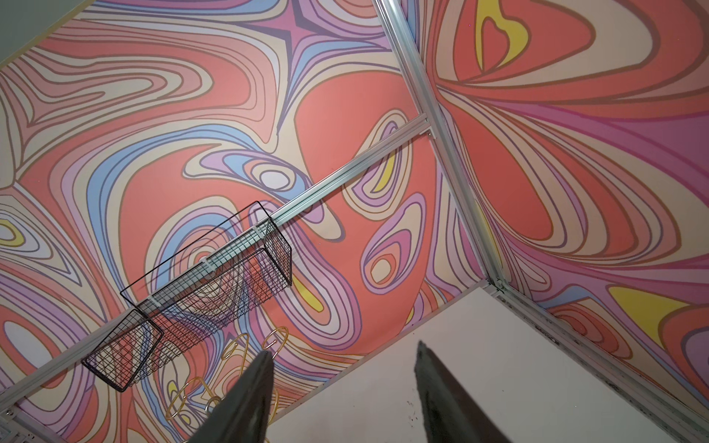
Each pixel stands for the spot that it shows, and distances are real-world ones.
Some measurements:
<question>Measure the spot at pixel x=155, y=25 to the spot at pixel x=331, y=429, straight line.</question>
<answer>Roughly 90.2 centimeters.</answer>
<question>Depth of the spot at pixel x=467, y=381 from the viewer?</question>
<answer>It's about 52.6 centimeters away.</answer>
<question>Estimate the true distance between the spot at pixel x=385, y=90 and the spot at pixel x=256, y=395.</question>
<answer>Close to 58.9 centimeters.</answer>
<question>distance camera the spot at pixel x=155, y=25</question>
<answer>48.6 centimeters.</answer>
